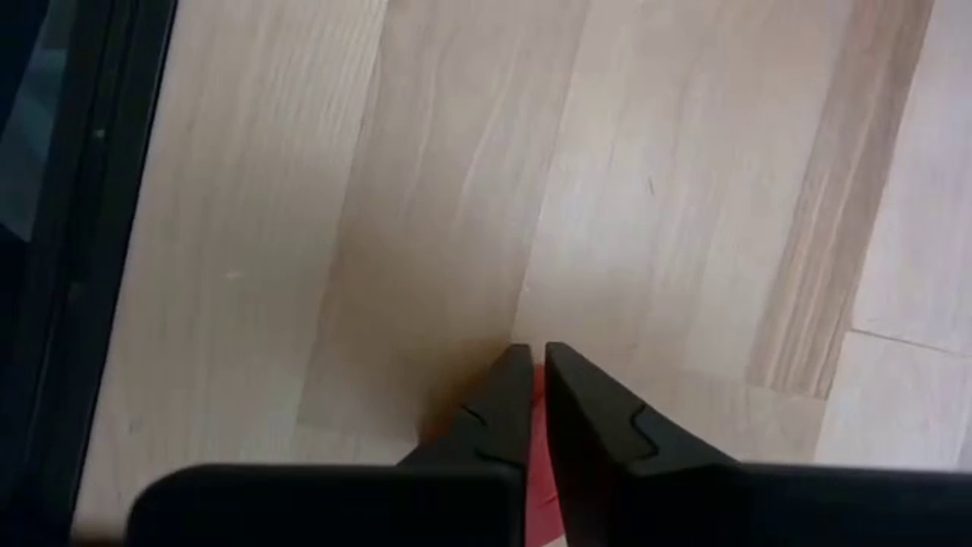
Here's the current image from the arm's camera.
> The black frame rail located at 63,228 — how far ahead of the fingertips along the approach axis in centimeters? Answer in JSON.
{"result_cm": 0.6}
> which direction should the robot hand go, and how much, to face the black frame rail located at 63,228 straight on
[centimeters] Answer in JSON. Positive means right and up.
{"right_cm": -10.3, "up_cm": 2.8}
